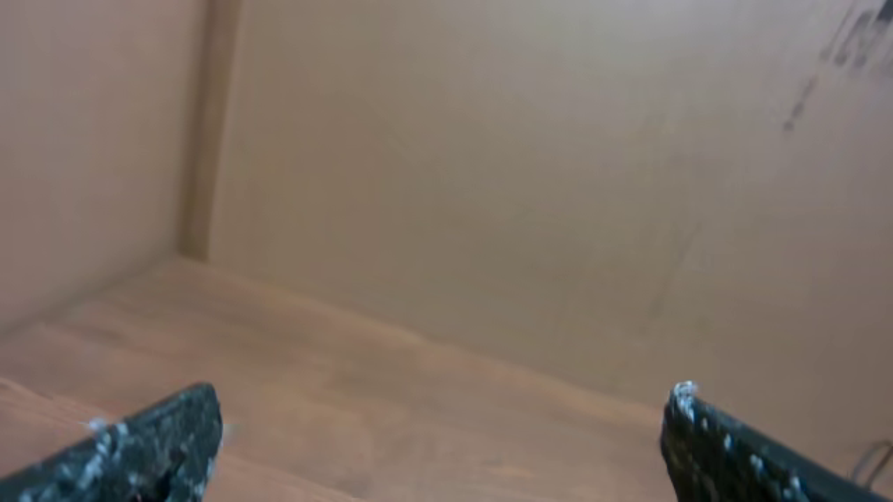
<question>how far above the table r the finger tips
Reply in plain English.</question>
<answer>The tool tip's height over the table is 14.9 inches.</answer>
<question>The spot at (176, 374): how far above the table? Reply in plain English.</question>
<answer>The spot at (176, 374) is 0.0 inches above the table.</answer>
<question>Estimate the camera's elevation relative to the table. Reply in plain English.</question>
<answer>The lens's height over the table is 17.4 inches.</answer>
